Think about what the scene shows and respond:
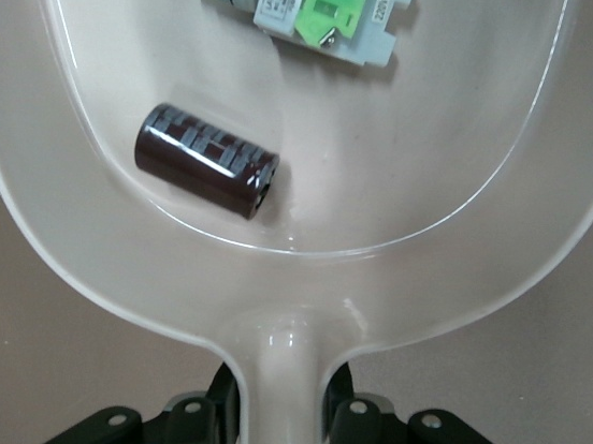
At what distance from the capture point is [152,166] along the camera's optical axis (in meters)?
0.176

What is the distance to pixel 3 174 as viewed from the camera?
0.138 meters

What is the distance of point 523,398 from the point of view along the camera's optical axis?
0.207 metres

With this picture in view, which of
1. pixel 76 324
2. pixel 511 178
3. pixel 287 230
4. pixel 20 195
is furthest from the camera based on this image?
pixel 76 324

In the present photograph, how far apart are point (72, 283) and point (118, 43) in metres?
0.100

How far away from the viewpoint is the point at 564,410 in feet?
0.676

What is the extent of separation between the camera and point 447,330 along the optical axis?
0.426 feet

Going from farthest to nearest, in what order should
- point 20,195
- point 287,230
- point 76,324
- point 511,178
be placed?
point 76,324 → point 287,230 → point 511,178 → point 20,195

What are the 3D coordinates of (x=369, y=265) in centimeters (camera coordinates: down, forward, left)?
(1.9, 17.6, -3.1)

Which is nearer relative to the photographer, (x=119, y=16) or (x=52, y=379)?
(x=119, y=16)

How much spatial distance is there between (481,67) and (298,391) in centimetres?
13.9

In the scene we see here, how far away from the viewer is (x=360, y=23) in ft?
0.518

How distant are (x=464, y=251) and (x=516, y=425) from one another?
123mm

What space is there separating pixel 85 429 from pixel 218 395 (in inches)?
1.45

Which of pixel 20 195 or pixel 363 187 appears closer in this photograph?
pixel 20 195

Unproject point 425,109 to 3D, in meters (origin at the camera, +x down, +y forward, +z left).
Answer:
(-0.046, 0.169, -0.053)

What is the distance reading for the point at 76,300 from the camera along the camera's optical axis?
225 mm

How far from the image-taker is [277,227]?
18.6cm

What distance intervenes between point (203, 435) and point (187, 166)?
0.109m

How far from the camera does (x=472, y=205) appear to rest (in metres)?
0.171

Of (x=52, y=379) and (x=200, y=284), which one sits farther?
(x=52, y=379)

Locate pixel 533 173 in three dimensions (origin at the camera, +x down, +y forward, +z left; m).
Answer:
(-0.018, 0.151, -0.088)

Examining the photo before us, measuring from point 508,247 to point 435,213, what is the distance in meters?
0.040
